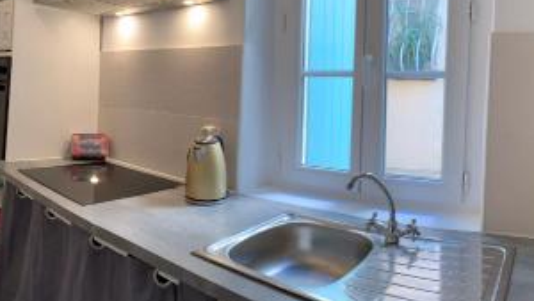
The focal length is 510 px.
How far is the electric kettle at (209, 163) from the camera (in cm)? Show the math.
Endpoints: (206, 124), (206, 202)
Real size ≈ 28.3 cm
Size in pixels = 202 − 124 = 78 px
Depth = focal length × real size ÷ size in pixels = 510 × 28.3 ÷ 78 = 185.0 cm
